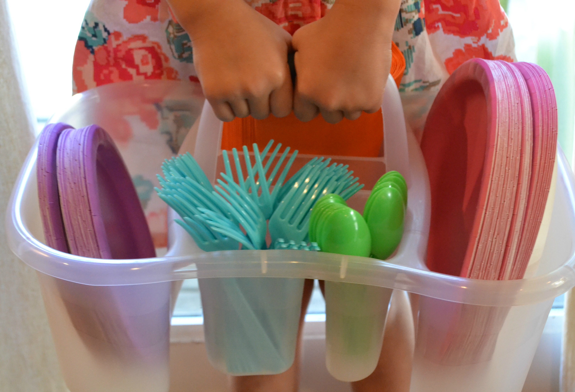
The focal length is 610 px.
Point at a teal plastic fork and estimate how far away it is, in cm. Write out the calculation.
Position in the image: (261, 174)
Endpoints: (246, 146), (272, 212)
Apparent size = sqrt((272 - 246)^2 + (212 - 146)^2) = 71 px
True size: about 5.9 cm
Distance = focal length * true size / apparent size = 610 * 5.9 / 71 = 50.7 cm
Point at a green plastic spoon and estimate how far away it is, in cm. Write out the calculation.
Position in the image: (385, 221)
Endpoints: (383, 259), (387, 186)
Apparent size = sqrt((387 - 383)^2 + (259 - 186)^2) = 73 px
True size: about 6.0 cm
Distance = focal length * true size / apparent size = 610 * 6.0 / 73 = 50.1 cm
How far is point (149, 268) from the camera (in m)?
0.471
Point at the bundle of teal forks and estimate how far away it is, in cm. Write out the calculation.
Position in the image: (247, 224)
Endpoints: (247, 374), (254, 143)
Apparent size = sqrt((254 - 247)^2 + (374 - 143)^2) = 231 px
True size: about 19.1 cm
Distance = focal length * true size / apparent size = 610 * 19.1 / 231 = 50.4 cm
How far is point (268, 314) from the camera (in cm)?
51.0
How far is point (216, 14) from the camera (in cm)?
52.6
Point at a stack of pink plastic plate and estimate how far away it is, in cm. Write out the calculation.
Position in the image: (489, 167)
Endpoints: (475, 278), (502, 62)
Apparent size = sqrt((502 - 475)^2 + (278 - 62)^2) = 218 px
True size: about 16.6 cm
Distance = focal length * true size / apparent size = 610 * 16.6 / 218 = 46.4 cm
